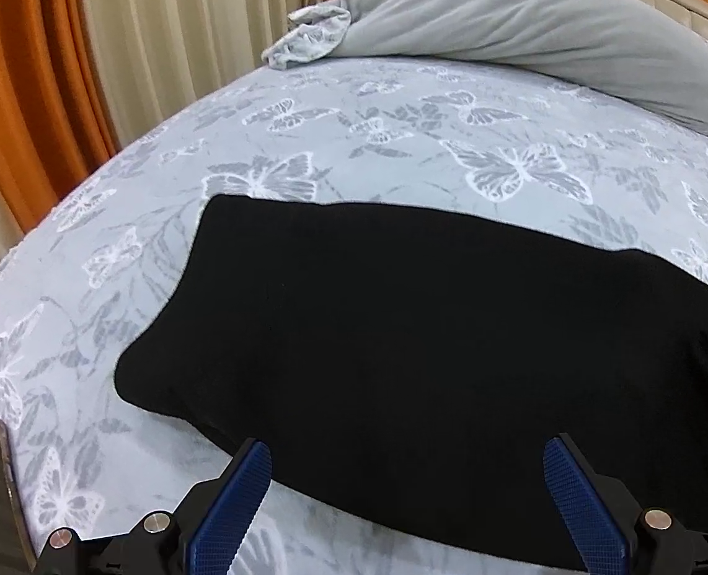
Is the spot at pixel (487, 91) in excess of 10 inches from the lens?
(1) Yes
(2) No
Answer: 1
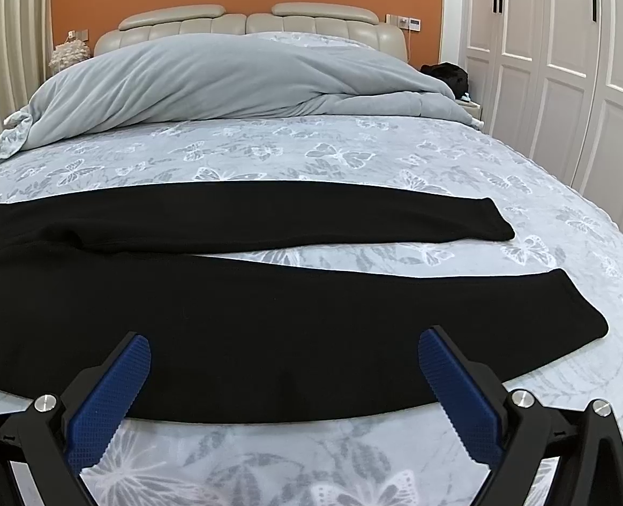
Is the spot at pixel (78, 80) in excess of 10 inches from the lens?
(1) Yes
(2) No
Answer: 1
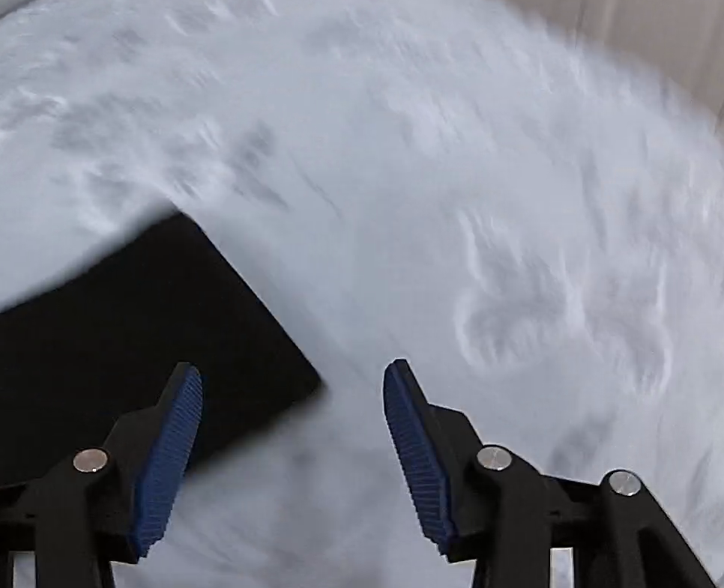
Is the spot at pixel (321, 502) in excess of 5.2 inches from the lens?
(1) Yes
(2) No
Answer: 1
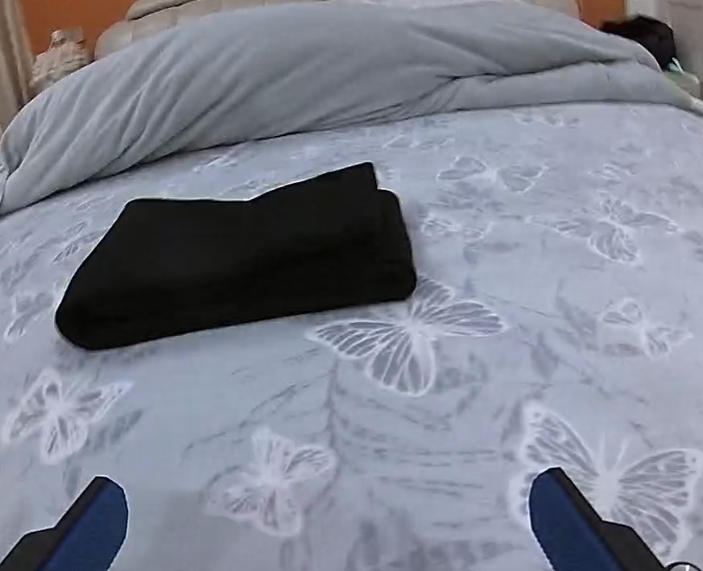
Is the spot at pixel (559, 312) in excess of 8.5 inches from the lens?
(1) No
(2) Yes
Answer: 2
